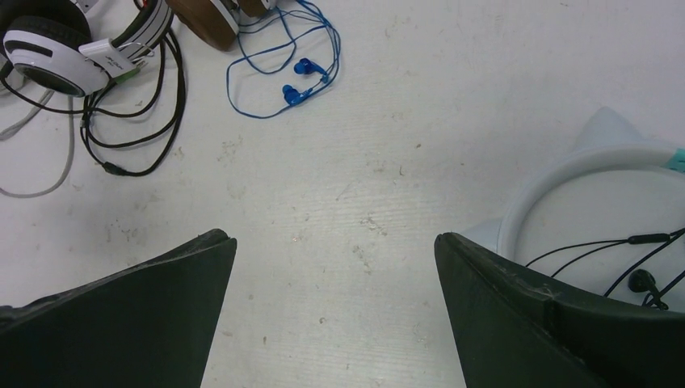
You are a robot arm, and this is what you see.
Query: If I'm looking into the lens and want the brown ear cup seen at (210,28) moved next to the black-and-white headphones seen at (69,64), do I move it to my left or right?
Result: right
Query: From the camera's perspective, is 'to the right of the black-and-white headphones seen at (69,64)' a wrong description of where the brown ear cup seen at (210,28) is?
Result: no
